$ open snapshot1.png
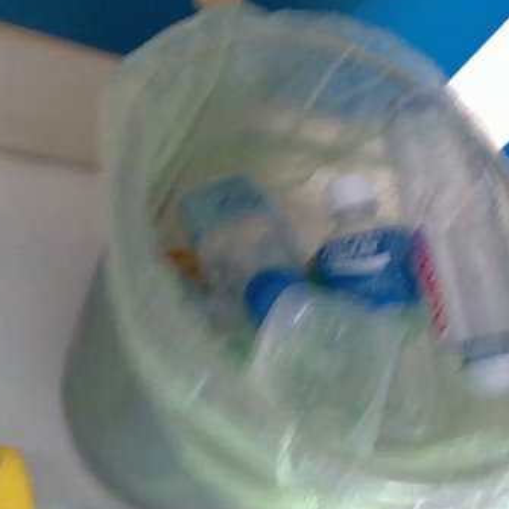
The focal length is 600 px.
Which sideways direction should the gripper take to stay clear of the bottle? Left.
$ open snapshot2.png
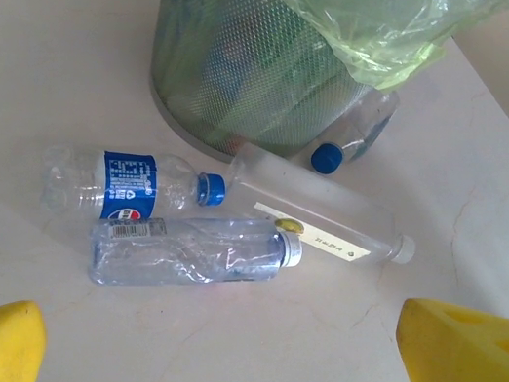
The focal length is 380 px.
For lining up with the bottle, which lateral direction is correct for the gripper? Left.
